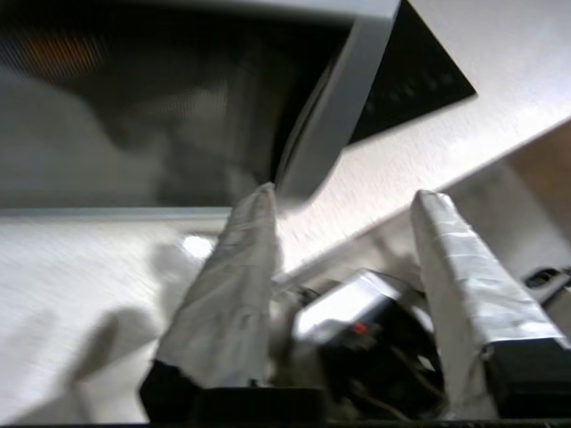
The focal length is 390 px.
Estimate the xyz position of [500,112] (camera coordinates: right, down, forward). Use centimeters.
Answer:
(34.0, -16.1, 59.3)

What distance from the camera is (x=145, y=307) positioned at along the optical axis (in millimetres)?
383

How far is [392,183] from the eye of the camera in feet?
1.616

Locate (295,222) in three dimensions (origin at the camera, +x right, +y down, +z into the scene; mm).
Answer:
(12, 10, 445)

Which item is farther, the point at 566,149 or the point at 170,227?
the point at 566,149

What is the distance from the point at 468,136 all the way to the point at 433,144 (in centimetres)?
6.8

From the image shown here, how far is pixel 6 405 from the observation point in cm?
33.6

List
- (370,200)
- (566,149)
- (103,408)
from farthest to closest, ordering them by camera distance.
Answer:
(566,149) → (370,200) → (103,408)

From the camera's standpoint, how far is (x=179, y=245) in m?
0.411

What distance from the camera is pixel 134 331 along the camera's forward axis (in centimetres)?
37.4

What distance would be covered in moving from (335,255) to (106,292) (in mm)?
242

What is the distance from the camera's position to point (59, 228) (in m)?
0.394

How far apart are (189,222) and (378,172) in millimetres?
241

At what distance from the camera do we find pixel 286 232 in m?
0.440

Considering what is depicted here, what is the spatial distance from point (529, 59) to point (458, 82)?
7.79 inches

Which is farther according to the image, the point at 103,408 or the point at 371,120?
the point at 371,120

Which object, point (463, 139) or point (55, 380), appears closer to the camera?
point (55, 380)

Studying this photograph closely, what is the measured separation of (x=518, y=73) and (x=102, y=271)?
700 millimetres

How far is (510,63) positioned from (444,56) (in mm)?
143

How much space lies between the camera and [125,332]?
37.2 centimetres

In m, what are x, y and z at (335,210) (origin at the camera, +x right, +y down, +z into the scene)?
(0.061, -0.004, 0.462)

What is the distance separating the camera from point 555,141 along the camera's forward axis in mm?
703

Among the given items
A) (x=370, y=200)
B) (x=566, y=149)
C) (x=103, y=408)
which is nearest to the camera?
(x=103, y=408)
